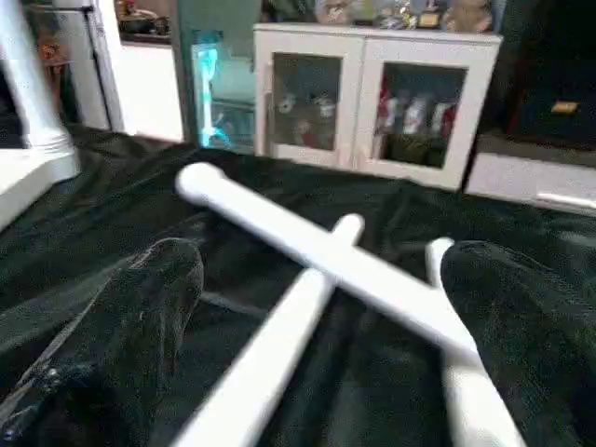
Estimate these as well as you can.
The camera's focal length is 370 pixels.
1. How far apart are the point at (x=276, y=44) and the point at (x=568, y=315) in real space, point to point?
A: 1.805 m
B: 0.728 m
C: 1.146 m
D: 2.842 m
C
2. How far apart are the point at (x=131, y=418) and the point at (x=430, y=52) in real space, point to point?
A: 1.084 m
B: 1.820 m
A
3. How far apart are the point at (x=116, y=394) and the point at (x=540, y=79) in real space, point to point?
A: 1.979 m
B: 1.138 m
B
